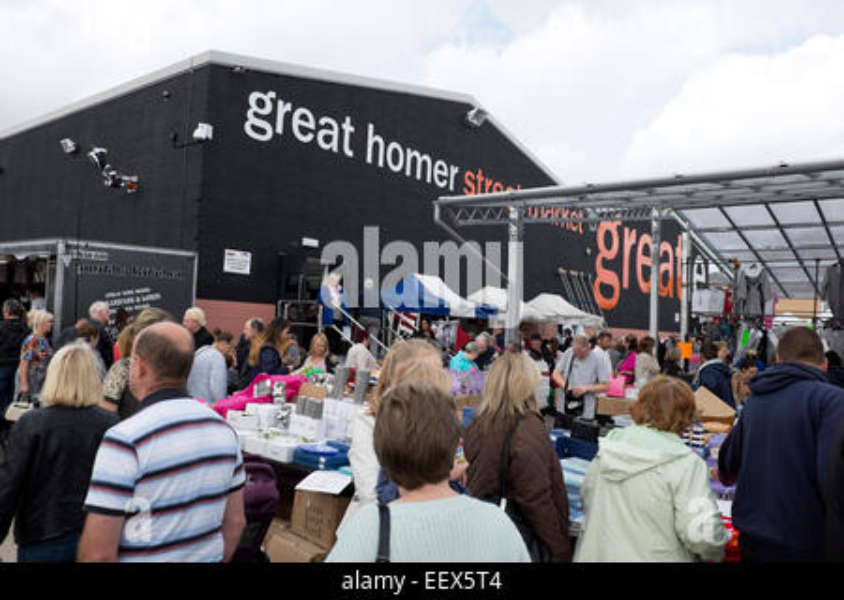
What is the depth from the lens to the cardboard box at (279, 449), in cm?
413.3
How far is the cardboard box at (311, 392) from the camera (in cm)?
508.4
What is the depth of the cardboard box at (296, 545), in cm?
378.0
